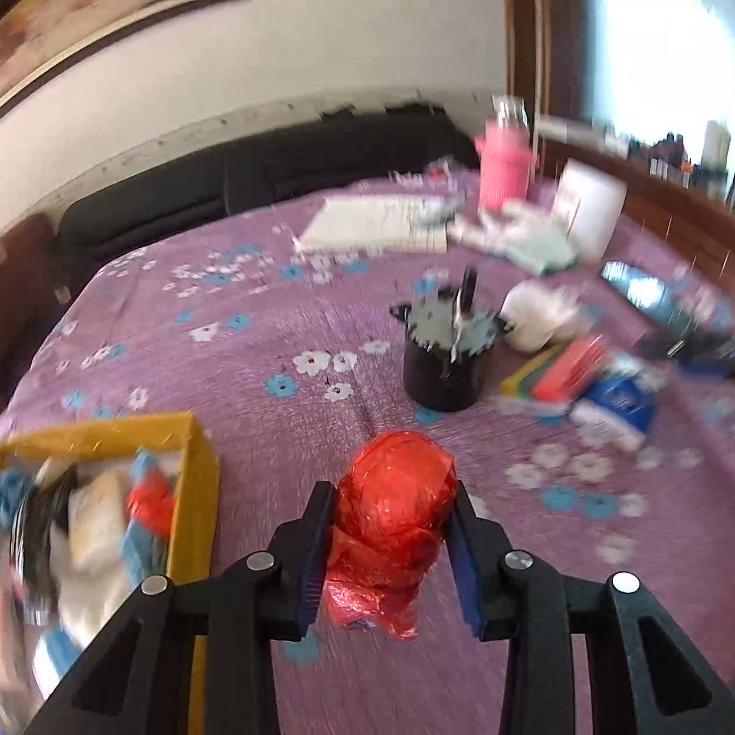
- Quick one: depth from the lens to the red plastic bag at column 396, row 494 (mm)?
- Roughly 92 mm.
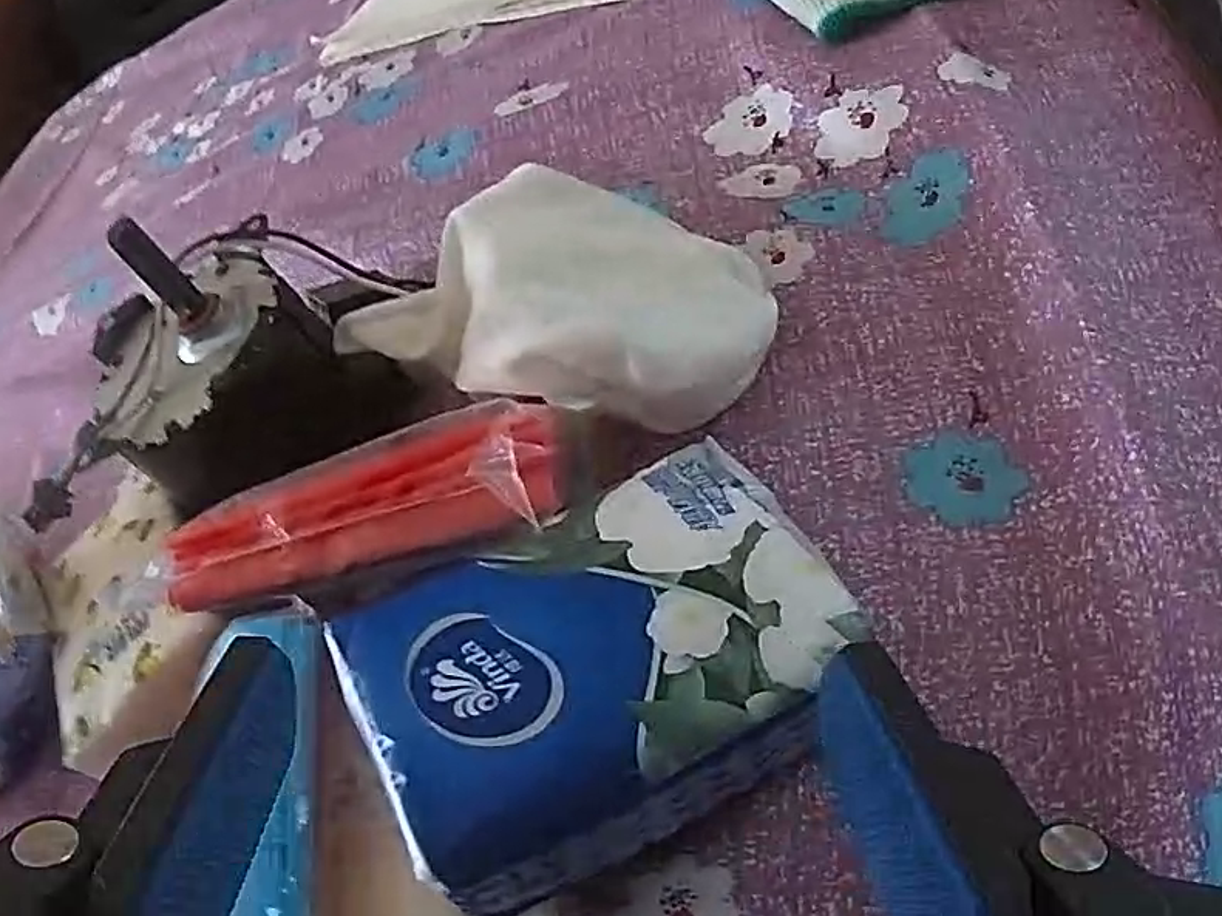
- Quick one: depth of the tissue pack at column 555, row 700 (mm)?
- Roughly 129 mm.
